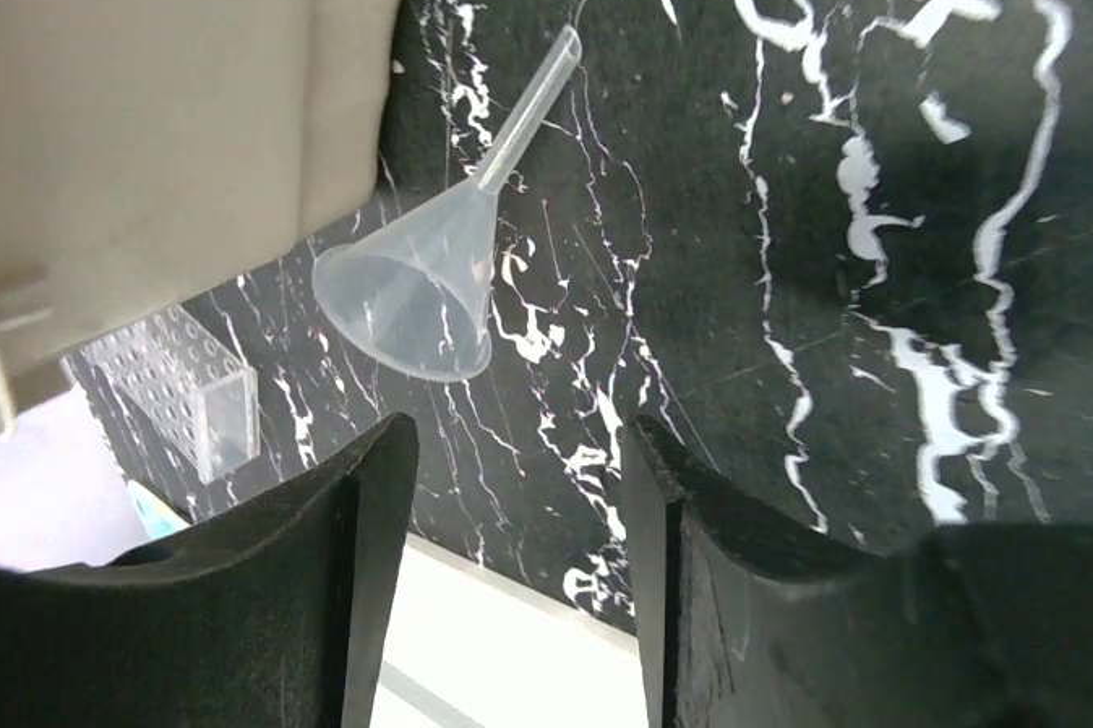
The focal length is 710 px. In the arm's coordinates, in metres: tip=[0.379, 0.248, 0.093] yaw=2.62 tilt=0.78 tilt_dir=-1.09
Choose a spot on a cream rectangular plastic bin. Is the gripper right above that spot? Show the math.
Cream rectangular plastic bin: pixel (138, 128)
Where the gripper would land: (689, 311)
Offset right in the picture ≈ -0.092 m
Offset up in the picture ≈ 0.054 m
Picture right, in the arm's axes = (cos(yaw), sin(yaw)) = (cos(2.62), sin(2.62)) = (-0.867, 0.498)
Picture up, in the arm's axes = (-sin(yaw), cos(yaw)) = (-0.498, -0.867)
Move = offset right × picture right + offset up × picture up = -0.092 × (-0.867, 0.498) + 0.054 × (-0.498, -0.867) = (0.053, -0.093) m
Target = tip + move = (0.379, 0.248) + (0.053, -0.093) = (0.432, 0.155) m
Length of the move = √(0.053² + (-0.093)²) = 0.107 m
Lined up (within 0.02 m)? 0.107 ≥ 0.02, so no
